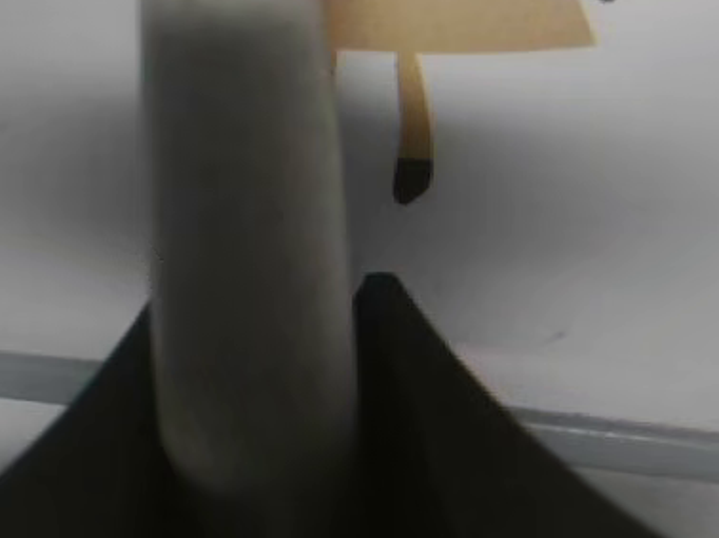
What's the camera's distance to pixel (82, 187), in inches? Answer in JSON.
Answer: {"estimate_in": 5.5}
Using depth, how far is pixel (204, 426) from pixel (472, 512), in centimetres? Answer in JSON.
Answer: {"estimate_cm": 2.6}
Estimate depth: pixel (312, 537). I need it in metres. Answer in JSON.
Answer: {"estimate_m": 0.090}
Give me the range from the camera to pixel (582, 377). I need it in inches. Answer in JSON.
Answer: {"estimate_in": 5.6}
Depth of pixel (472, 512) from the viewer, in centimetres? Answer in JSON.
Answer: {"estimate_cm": 7.5}
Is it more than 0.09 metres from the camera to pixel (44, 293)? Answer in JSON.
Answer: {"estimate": true}
